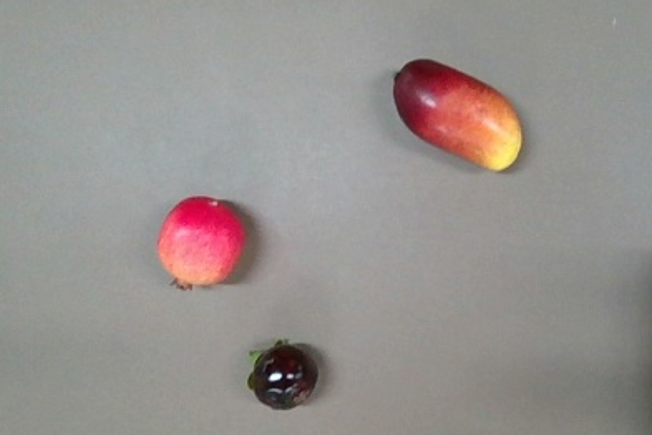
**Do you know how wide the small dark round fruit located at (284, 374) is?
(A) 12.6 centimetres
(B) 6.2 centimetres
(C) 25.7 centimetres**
B

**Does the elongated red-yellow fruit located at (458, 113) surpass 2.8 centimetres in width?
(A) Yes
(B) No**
A

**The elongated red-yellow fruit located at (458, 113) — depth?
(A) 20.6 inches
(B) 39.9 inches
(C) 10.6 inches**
A

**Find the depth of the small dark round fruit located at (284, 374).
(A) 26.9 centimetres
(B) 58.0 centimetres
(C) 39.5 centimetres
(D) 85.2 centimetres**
B

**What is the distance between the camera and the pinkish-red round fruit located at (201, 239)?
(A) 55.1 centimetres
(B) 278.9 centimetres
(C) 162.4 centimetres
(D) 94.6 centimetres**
A

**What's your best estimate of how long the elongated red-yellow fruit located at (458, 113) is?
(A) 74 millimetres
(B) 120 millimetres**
B

